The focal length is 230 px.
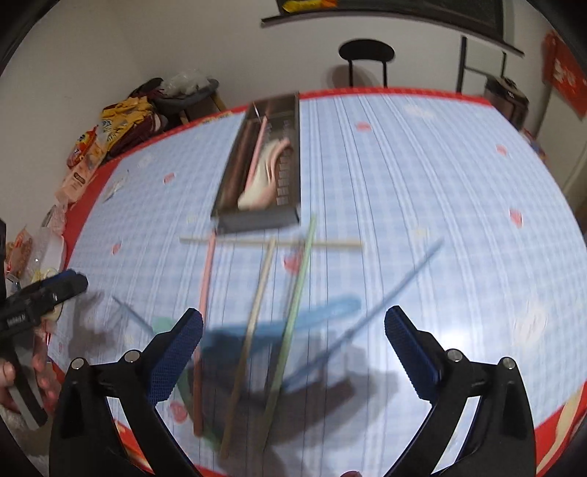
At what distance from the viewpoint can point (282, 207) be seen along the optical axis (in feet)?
0.700

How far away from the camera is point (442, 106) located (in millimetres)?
326

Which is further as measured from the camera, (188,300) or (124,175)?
(124,175)

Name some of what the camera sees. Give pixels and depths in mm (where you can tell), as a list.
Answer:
- steel tray (289, 161)
- checked table (422, 191): 235 mm

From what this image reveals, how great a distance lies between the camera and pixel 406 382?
0.145m

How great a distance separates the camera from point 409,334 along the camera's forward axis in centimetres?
7.8

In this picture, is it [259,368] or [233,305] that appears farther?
[233,305]

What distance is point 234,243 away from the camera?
0.253 metres

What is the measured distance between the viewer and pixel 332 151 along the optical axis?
0.300 m

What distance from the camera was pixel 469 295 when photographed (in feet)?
0.542

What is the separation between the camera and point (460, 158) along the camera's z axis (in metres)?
0.248

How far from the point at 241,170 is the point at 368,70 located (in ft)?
3.603

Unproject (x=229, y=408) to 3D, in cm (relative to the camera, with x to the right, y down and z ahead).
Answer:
(-5.9, 15.2, 16.3)

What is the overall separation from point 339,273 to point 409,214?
10.5 cm

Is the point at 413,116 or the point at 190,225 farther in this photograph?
the point at 413,116

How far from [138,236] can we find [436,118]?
0.558 m

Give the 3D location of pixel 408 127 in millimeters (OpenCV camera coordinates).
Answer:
(193, -194, 301)

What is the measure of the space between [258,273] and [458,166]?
305 mm
